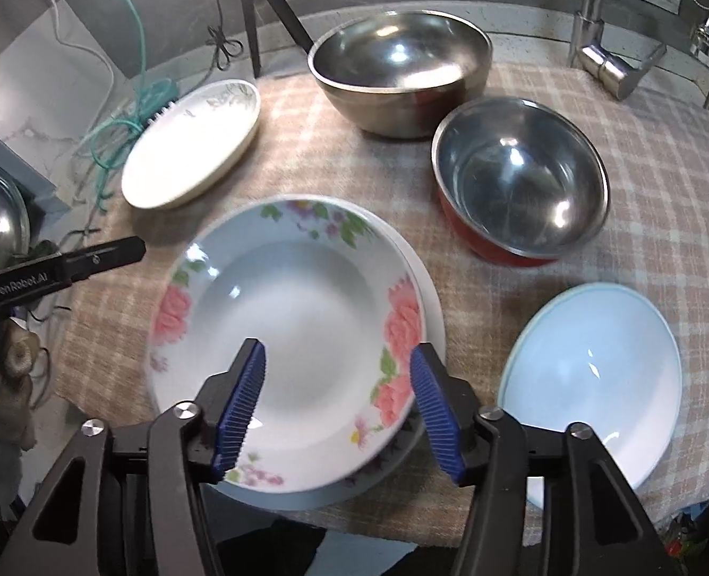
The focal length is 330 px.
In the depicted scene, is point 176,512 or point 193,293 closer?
point 176,512

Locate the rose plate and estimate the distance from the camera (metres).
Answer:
[290,322], 0.207 metres

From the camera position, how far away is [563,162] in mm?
175

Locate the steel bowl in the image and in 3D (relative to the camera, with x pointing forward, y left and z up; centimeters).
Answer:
[399, 69], at (25.3, -4.5, 20.1)

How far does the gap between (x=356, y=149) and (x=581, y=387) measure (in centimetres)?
24.3

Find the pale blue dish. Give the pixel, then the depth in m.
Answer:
[592, 384], 0.144 m

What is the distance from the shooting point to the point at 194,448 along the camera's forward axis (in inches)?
2.53

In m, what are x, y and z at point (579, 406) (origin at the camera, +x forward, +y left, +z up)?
(0.146, -0.129, -0.070)

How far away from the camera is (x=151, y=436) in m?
0.060

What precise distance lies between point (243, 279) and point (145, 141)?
25.1 centimetres

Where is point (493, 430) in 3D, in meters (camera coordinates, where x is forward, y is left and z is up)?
(0.070, -0.034, -0.035)

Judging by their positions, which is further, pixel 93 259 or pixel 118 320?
pixel 118 320

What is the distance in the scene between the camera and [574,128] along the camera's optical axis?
6.39 inches

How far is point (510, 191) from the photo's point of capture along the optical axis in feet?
0.655

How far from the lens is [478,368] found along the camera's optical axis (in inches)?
7.29

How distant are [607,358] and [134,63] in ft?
2.657

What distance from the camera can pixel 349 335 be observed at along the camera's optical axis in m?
0.192

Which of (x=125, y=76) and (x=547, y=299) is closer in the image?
(x=547, y=299)

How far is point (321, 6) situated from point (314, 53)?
0.255 meters

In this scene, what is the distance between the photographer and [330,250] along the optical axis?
0.680 ft

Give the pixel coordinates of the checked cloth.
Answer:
[652,194]

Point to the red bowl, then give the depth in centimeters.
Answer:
(519,178), 19.8 centimeters
